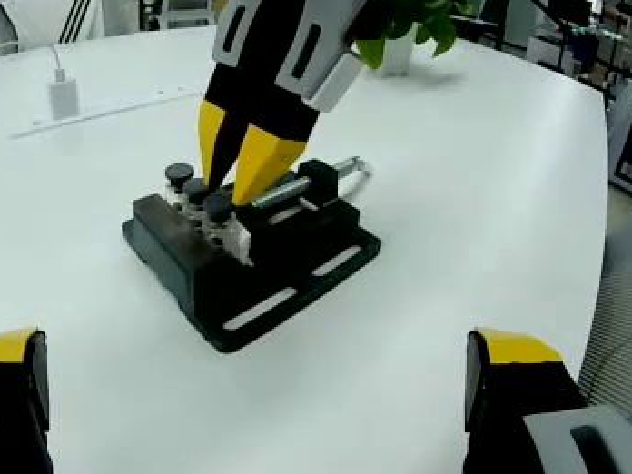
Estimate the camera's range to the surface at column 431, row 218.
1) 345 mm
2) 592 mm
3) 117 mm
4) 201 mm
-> 1
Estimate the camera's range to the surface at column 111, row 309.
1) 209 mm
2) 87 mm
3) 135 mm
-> 1
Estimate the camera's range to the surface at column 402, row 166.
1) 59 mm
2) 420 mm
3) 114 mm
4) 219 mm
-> 2
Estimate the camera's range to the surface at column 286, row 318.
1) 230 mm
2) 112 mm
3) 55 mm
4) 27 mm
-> 1
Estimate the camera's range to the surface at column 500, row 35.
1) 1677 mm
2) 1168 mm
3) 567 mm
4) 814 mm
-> 1
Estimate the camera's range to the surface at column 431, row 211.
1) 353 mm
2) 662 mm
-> 1
